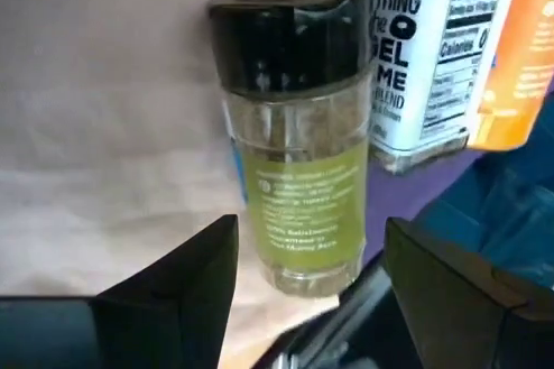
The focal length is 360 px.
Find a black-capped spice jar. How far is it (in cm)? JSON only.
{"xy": [294, 134], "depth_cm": 9.9}
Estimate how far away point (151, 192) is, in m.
0.13
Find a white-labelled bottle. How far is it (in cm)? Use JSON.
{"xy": [418, 66], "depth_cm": 10.8}
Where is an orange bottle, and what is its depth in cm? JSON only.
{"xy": [531, 56], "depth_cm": 12.9}
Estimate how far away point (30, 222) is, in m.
0.11
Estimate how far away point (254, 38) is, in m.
0.09
